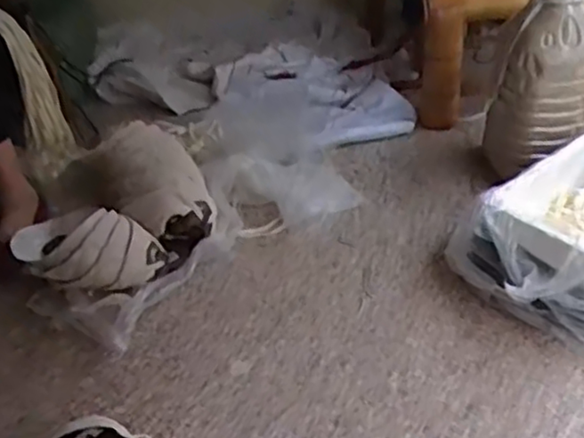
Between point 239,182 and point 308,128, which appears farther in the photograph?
point 308,128

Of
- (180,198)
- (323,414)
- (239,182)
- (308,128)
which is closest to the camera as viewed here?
(323,414)

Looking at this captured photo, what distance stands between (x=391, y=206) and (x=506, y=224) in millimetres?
322

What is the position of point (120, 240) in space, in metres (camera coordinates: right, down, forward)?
(-0.278, 0.035, 1.105)

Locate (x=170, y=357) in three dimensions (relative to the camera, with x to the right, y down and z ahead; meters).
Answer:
(-0.188, 0.214, 1.060)

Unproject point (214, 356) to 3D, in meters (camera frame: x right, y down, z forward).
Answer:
(-0.119, 0.212, 1.059)

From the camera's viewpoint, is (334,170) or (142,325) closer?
(142,325)

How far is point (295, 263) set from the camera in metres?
1.215

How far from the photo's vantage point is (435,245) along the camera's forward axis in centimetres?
124.1

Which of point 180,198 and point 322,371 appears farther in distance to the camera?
point 180,198

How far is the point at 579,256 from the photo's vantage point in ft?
3.211

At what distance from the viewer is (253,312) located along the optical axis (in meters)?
1.130

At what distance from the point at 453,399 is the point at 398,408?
0.081 metres

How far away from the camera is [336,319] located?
3.682 feet

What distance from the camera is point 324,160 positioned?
144.5cm

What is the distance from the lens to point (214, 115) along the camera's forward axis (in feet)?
5.013

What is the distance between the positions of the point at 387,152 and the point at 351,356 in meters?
0.571

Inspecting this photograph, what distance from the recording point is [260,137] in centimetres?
149.3

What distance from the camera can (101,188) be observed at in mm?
1189

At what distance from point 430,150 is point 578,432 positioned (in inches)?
27.76

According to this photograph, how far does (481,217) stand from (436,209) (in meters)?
0.263

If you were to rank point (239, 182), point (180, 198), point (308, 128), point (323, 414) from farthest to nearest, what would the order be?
point (308, 128) > point (239, 182) > point (180, 198) > point (323, 414)

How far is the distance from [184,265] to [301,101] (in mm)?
582
